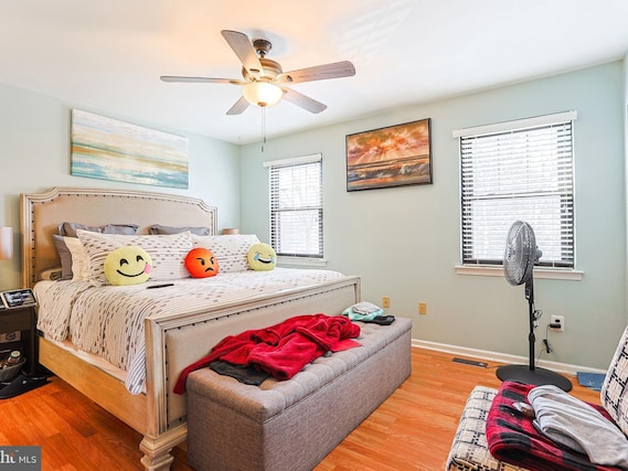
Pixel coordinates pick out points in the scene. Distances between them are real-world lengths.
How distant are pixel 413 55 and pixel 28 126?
10.7ft

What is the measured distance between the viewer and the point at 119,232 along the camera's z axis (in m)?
3.37

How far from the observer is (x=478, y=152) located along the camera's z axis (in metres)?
3.19

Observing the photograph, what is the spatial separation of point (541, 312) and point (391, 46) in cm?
242

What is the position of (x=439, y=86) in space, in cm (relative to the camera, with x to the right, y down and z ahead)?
(111, -131, 305)

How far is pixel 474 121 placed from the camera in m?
3.18

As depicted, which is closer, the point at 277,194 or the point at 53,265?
the point at 53,265

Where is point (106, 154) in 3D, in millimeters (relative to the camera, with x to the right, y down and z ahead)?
(-2090, -812, 3534)

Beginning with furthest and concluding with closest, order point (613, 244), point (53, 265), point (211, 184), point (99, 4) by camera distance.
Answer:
point (211, 184)
point (53, 265)
point (613, 244)
point (99, 4)

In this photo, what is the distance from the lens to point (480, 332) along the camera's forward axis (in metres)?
3.14

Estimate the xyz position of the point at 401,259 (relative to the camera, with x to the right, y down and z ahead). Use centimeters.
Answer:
(90, 25, 358)

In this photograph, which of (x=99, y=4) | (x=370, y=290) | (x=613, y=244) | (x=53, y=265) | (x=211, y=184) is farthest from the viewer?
(x=211, y=184)

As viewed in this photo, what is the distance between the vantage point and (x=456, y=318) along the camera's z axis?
3.26 metres

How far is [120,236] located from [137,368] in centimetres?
151

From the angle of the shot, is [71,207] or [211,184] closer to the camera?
[71,207]

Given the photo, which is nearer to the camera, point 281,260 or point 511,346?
point 511,346

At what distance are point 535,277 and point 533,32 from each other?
1846 mm

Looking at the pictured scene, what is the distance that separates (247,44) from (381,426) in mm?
2286

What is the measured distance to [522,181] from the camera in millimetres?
2978

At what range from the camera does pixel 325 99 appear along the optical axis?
3.33m

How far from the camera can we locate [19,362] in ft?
8.88

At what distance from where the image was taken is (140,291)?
2094 millimetres

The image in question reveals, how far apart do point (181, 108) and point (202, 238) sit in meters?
1.36
